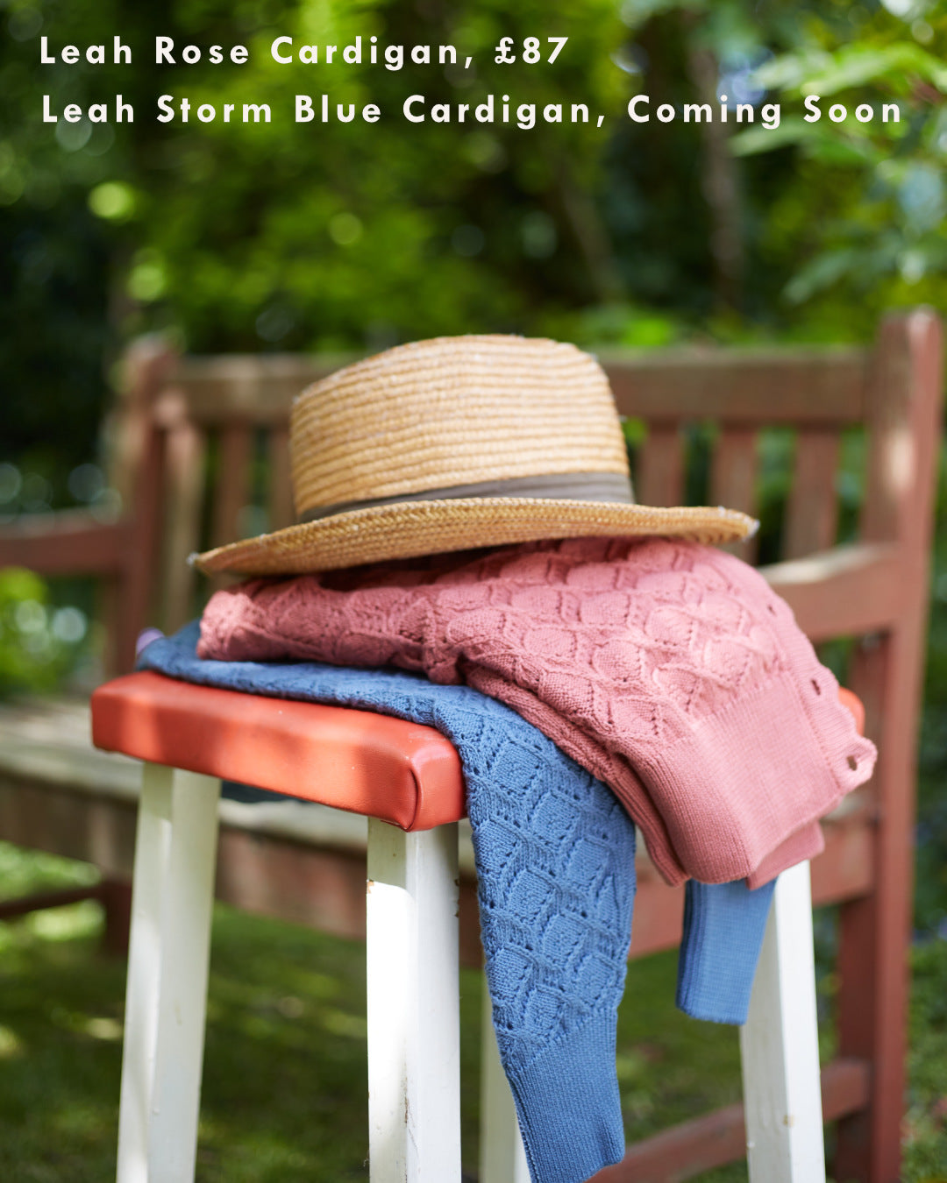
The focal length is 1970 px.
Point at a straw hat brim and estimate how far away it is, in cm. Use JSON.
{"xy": [462, 530], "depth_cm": 112.6}
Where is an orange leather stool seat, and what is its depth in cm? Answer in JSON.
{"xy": [284, 747], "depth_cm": 109.4}
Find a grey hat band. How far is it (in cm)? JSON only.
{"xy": [506, 489], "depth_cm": 117.2}
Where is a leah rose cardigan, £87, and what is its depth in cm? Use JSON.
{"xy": [605, 680], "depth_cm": 106.3}
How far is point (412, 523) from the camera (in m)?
1.121
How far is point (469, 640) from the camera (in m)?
1.087
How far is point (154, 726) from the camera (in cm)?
117.5
